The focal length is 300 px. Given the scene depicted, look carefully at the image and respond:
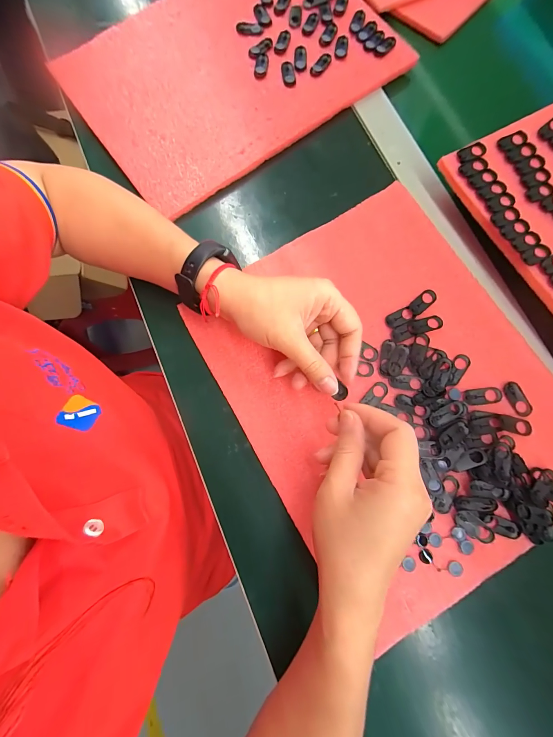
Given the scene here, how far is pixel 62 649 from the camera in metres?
0.162

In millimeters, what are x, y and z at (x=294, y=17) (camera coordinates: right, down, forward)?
(21, -411, 355)

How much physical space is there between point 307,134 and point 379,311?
0.725 feet

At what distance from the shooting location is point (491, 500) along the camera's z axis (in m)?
0.251

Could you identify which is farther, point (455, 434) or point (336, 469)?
point (455, 434)

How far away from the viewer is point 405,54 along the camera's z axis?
345mm

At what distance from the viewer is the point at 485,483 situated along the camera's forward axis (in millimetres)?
251

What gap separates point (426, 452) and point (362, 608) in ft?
0.450

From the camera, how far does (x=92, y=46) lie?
1.178 ft

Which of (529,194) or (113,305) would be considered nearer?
(529,194)

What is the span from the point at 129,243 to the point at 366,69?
0.334 metres

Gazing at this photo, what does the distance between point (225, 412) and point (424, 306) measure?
0.212 m

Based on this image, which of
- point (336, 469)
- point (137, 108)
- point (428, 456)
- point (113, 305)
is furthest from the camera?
point (113, 305)

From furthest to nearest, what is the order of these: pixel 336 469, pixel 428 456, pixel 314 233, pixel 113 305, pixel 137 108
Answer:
1. pixel 113 305
2. pixel 137 108
3. pixel 314 233
4. pixel 428 456
5. pixel 336 469

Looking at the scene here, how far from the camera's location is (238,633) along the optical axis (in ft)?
1.521

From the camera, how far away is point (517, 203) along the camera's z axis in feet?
0.902

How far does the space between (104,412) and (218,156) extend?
283 mm

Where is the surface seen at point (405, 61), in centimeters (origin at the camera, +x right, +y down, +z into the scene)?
(14.5, -34.6, 34.2)

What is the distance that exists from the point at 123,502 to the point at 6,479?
0.087 m

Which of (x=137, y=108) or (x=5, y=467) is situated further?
(x=137, y=108)

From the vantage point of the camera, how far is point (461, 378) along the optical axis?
0.274 meters

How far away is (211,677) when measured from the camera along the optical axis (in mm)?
411

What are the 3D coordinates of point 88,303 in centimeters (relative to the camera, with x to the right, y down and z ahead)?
(-38.7, -13.4, 62.3)
